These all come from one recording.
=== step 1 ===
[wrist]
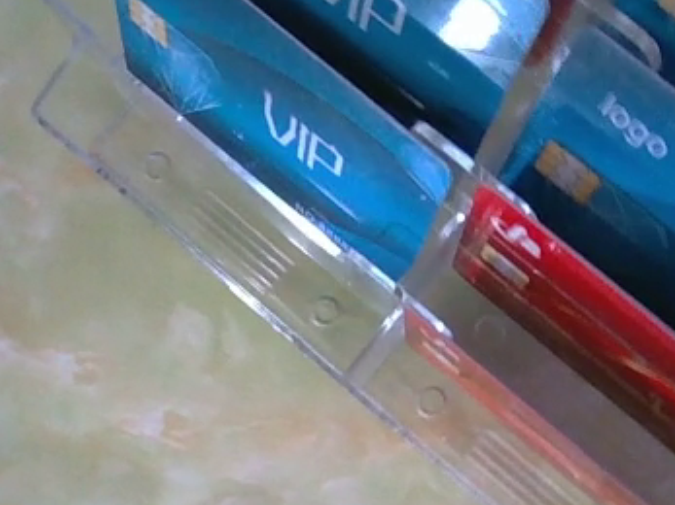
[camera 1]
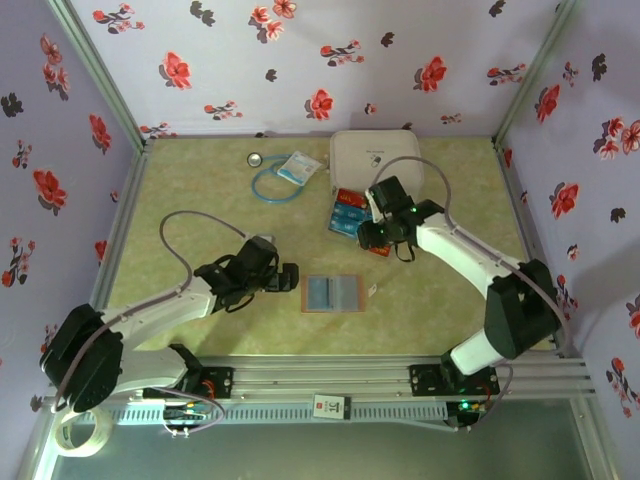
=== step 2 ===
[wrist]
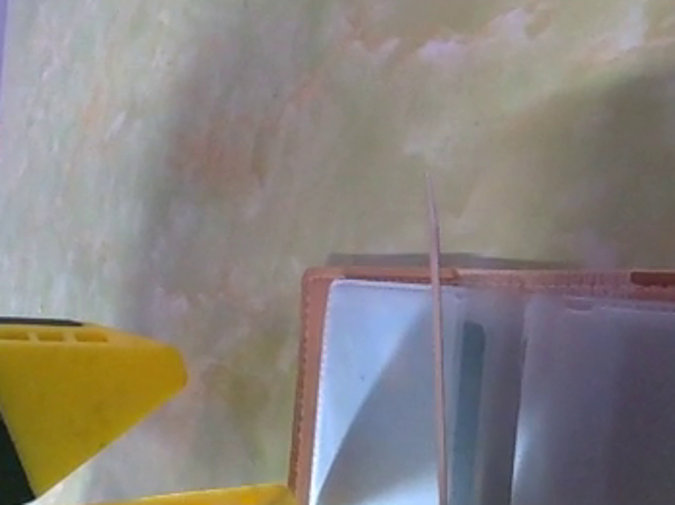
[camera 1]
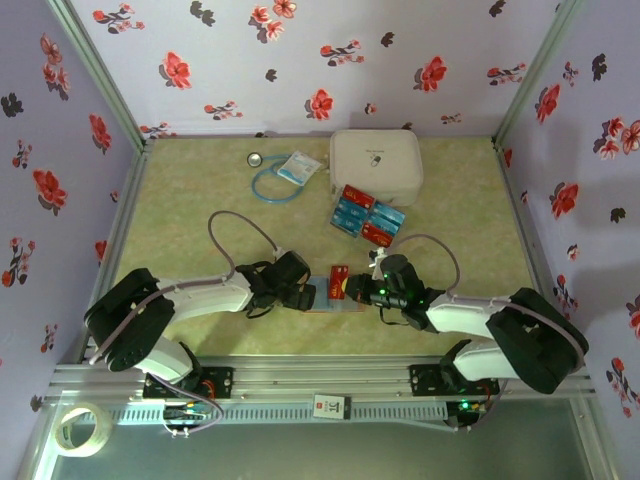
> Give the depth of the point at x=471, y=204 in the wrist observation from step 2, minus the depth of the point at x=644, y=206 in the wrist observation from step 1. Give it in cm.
4.1 cm
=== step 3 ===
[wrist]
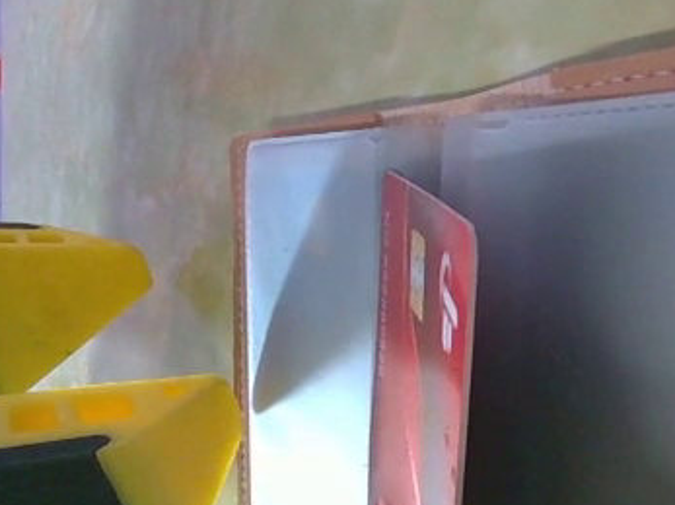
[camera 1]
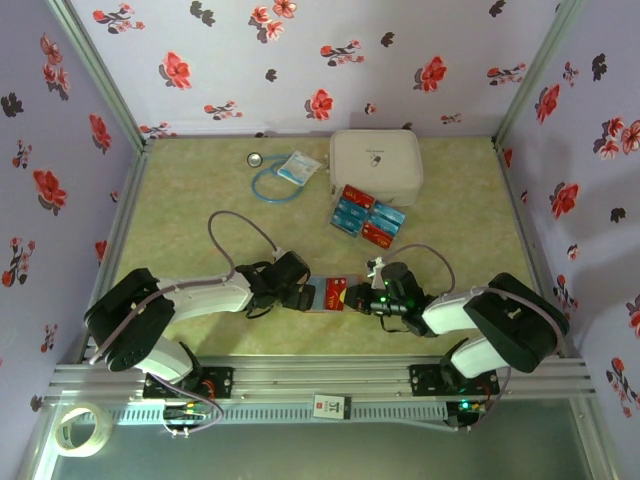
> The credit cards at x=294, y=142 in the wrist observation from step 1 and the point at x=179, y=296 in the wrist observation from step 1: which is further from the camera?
The point at x=179, y=296 in the wrist observation from step 1
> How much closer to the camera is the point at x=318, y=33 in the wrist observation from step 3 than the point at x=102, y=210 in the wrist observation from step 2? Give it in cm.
21.5 cm
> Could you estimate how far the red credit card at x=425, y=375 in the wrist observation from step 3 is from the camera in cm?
10.8 cm
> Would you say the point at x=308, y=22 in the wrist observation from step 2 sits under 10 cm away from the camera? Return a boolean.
False
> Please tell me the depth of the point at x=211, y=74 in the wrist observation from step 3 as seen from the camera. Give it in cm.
22.0 cm
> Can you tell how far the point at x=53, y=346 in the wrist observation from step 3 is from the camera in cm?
24.7 cm
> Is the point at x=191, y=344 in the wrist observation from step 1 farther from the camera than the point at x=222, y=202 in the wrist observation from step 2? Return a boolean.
False
